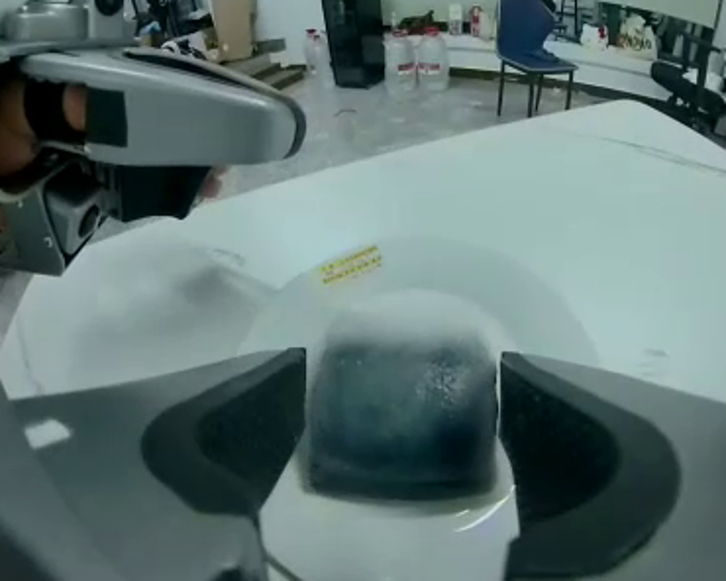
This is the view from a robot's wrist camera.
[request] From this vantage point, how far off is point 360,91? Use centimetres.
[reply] Roughly 244.5 centimetres.
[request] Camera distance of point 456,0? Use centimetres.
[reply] Looks like 181.9 centimetres.
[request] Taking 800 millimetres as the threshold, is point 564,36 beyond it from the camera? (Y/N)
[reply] Y
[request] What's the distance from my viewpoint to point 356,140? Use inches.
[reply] The depth is 73.7 inches.
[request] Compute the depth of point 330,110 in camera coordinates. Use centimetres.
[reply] Its depth is about 224.3 centimetres.
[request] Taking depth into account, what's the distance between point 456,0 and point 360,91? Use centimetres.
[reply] Straight line: 132.9 centimetres.
